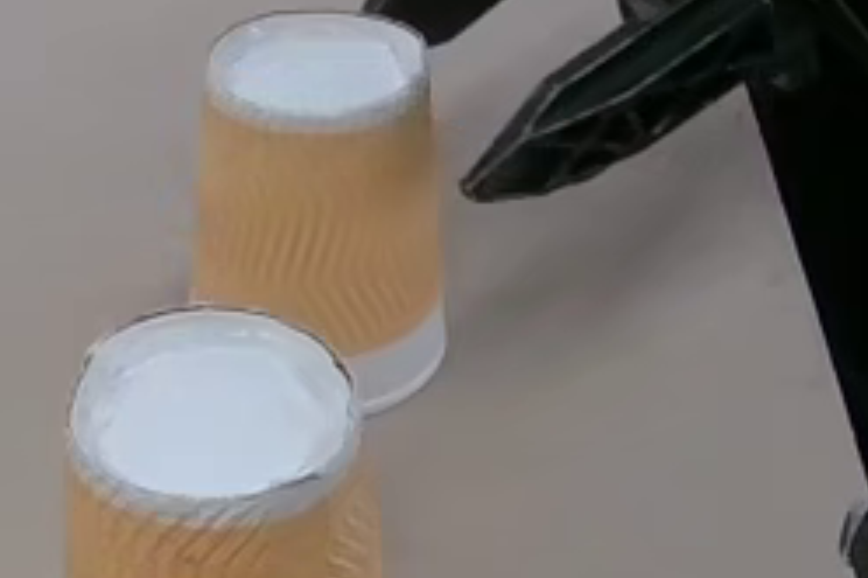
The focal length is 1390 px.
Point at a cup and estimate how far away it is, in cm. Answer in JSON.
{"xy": [320, 183], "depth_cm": 30.2}
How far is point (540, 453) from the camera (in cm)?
34.1
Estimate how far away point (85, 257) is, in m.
0.398
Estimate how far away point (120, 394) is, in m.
0.229
